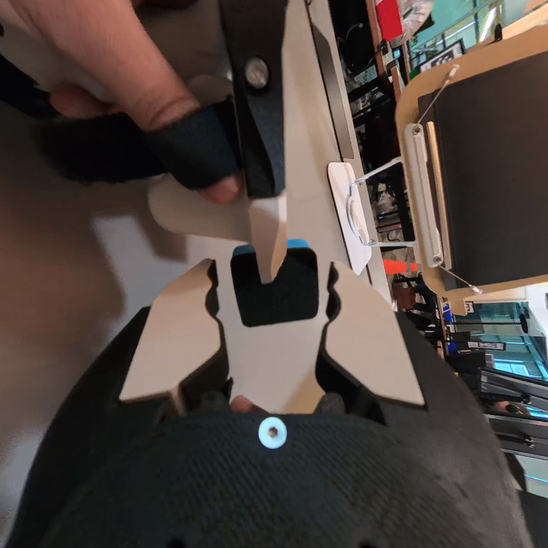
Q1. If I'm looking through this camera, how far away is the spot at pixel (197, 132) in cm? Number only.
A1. 7.4

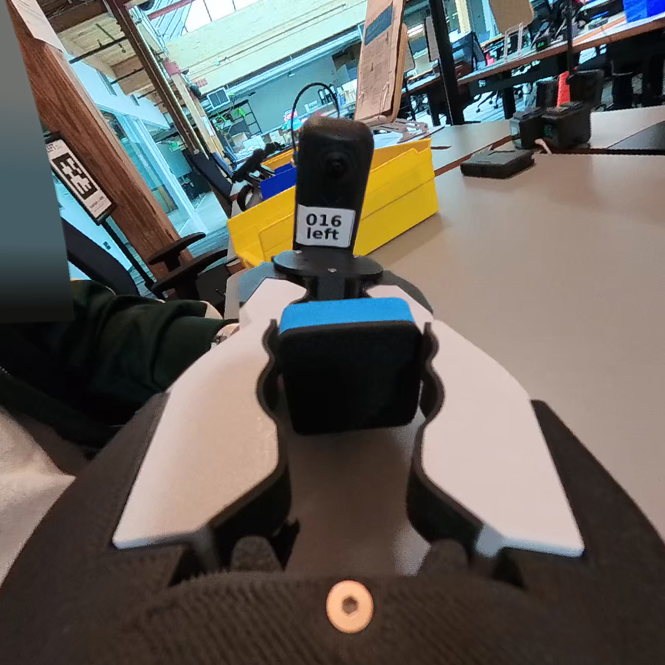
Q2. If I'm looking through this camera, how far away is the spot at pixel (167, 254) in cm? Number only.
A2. 146.5

